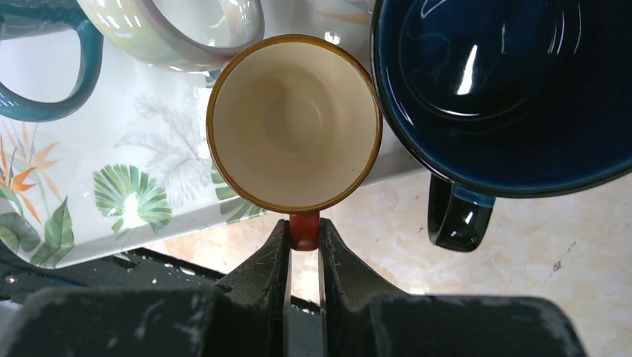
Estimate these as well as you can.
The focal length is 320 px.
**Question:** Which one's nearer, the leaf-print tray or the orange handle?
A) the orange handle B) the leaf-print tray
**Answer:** A

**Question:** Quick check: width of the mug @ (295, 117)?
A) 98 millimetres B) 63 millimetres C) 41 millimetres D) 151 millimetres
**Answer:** B

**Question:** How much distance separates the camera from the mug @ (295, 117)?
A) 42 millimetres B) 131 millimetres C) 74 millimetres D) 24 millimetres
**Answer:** B

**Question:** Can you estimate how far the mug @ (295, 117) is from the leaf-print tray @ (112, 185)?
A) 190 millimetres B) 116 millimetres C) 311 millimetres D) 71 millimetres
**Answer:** A

